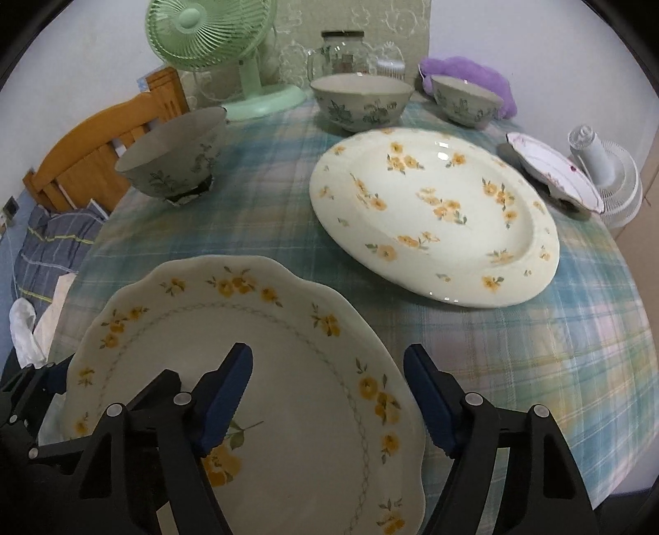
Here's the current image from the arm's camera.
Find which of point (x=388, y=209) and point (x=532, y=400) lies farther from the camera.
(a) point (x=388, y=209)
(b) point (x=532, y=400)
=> (a) point (x=388, y=209)
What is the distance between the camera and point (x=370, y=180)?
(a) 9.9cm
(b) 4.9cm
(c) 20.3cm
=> (c) 20.3cm
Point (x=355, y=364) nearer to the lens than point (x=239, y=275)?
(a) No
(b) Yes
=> (b) Yes
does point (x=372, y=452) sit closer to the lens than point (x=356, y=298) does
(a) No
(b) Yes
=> (b) Yes
